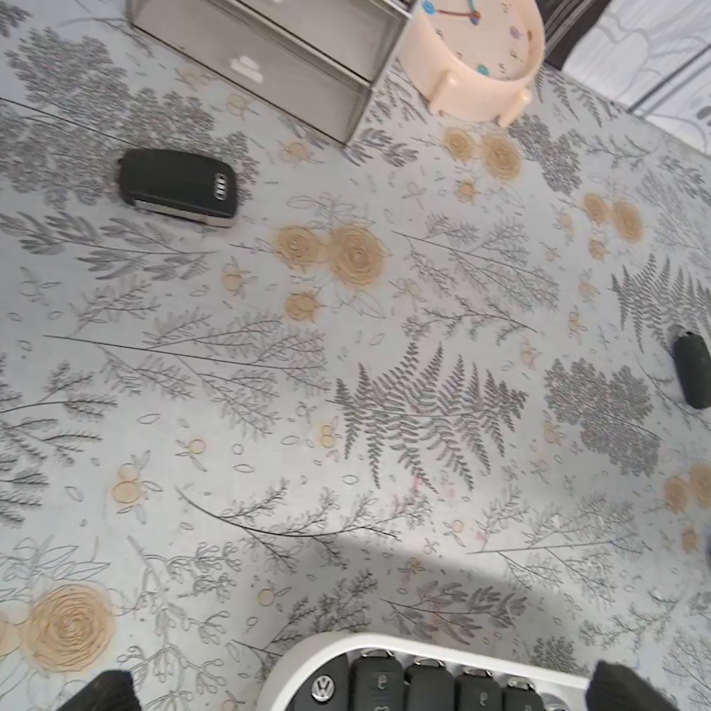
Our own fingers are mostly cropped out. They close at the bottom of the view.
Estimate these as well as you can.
Input: Left or right: where is the black car key at (428, 698) relative to the jaws?
Output: Right.
Input: From the fingertips, how far forward (along the gripper axis) is the black car key at (428, 698) (mm)?
Output: 116 mm.
Input: State the up/down offset of the black car key at (428, 698) from the gripper's pointing line in the end effector's frame. [mm]
Output: Down 174 mm.
